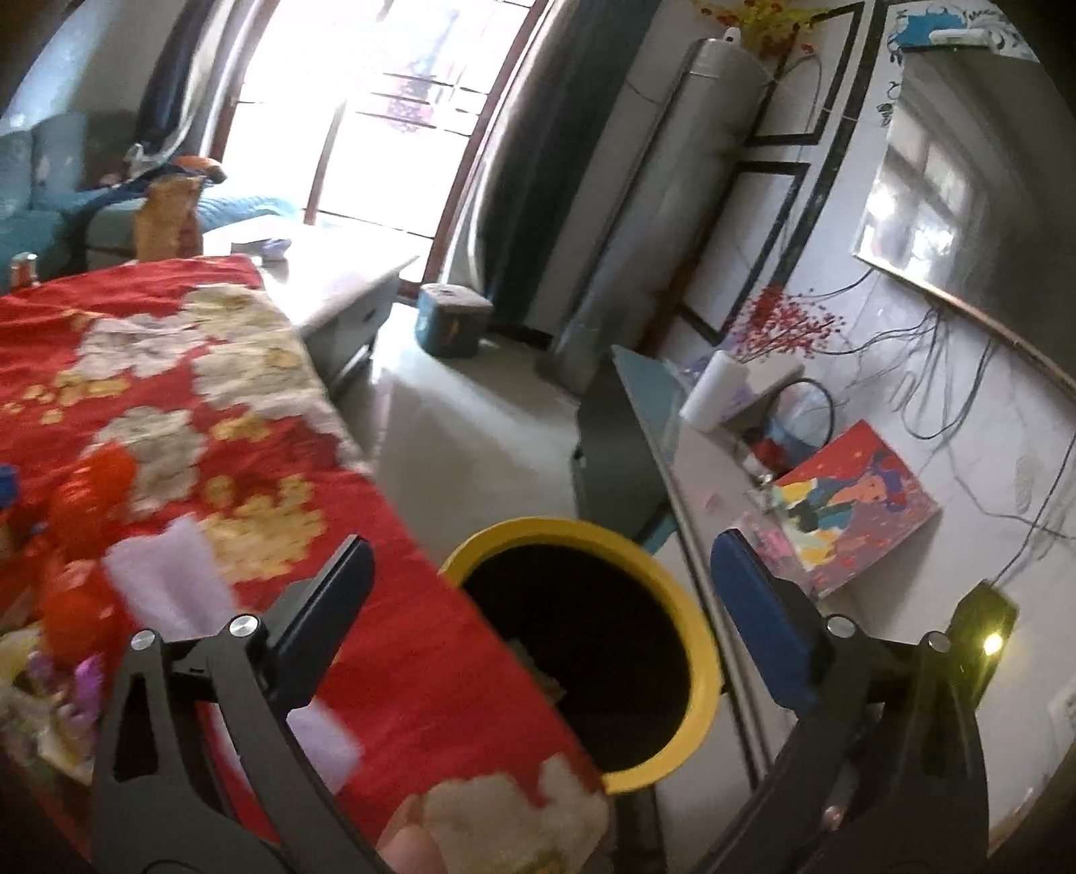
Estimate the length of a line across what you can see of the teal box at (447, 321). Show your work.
Actual span: about 31.4 cm
Opposite edges: (415, 319), (488, 324)
Apparent span = sqrt((488 - 415)^2 + (324 - 319)^2) = 73 px
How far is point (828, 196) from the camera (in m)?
0.904
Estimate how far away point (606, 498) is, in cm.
99.8
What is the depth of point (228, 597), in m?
0.137
